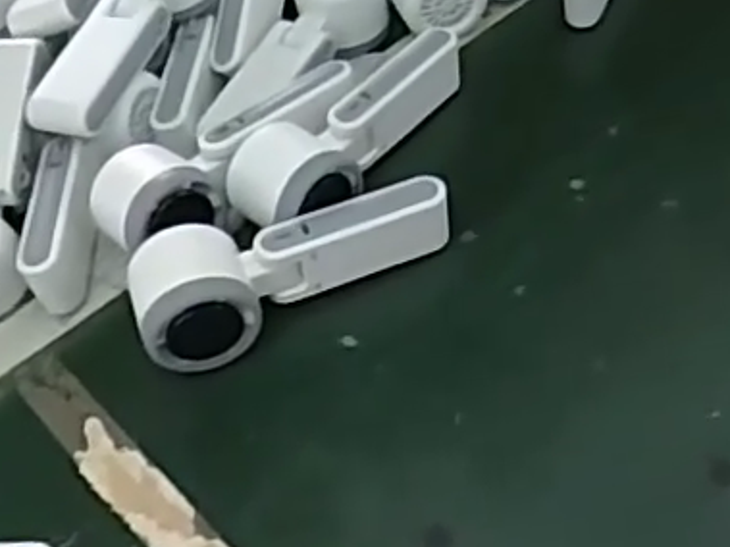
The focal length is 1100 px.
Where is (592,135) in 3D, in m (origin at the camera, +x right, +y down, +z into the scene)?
(0.134, -0.081, 0.633)

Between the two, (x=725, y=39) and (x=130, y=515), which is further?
(x=725, y=39)

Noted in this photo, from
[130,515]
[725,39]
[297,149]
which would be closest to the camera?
[130,515]

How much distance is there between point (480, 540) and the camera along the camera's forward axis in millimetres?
495

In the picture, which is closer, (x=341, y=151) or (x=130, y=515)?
(x=130, y=515)

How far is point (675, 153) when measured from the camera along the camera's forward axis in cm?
60.7

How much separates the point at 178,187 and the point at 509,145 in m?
0.193

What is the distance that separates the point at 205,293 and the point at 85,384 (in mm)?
82

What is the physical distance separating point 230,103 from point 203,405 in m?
0.200

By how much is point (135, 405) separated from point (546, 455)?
0.206 metres

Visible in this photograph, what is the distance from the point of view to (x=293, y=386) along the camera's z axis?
0.559 meters

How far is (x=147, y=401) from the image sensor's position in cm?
56.7

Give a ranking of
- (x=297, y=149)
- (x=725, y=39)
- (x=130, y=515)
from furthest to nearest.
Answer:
(x=725, y=39)
(x=297, y=149)
(x=130, y=515)

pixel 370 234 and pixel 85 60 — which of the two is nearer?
pixel 370 234

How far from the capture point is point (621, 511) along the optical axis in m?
0.492

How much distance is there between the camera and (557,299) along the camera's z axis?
22.32 inches

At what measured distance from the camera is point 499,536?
49.4cm

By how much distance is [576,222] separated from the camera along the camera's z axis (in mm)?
599

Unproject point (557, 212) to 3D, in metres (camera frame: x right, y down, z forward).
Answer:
(0.108, -0.034, 0.605)

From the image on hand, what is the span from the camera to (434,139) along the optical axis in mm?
646

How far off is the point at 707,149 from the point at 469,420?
21.2 cm

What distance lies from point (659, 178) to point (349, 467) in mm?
237

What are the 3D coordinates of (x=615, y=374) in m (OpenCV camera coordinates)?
(0.123, 0.049, 0.536)
